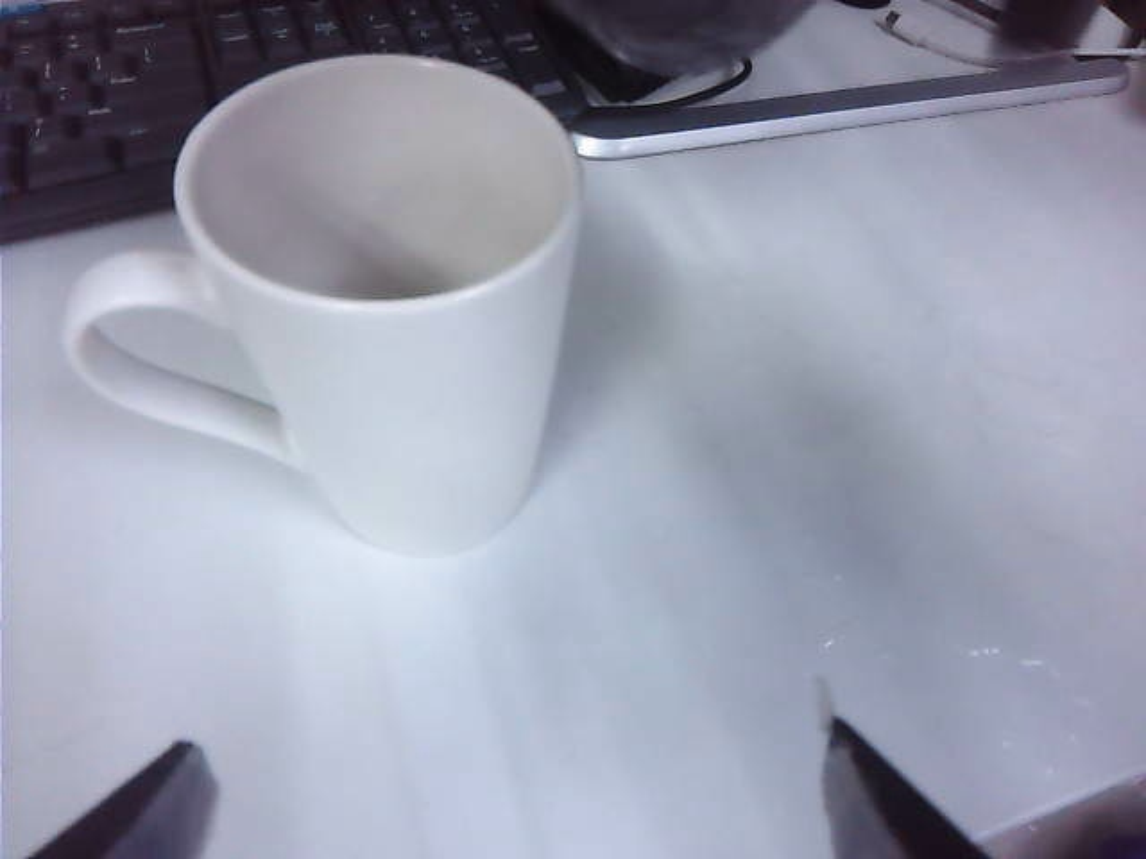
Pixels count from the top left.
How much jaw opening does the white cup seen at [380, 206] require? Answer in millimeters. Approximately 93 mm.
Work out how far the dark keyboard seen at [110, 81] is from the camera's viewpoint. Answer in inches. Approximately 13.2 in.
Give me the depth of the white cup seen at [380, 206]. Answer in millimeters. Approximately 223 mm.
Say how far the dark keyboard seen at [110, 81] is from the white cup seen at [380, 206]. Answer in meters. Approximately 0.196 m.
